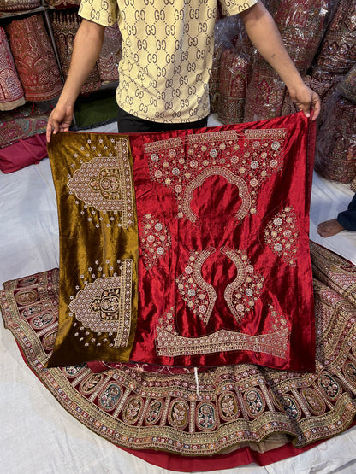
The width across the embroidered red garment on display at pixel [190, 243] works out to 0.82 meters.
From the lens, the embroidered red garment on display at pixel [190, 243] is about 1.74 meters away.
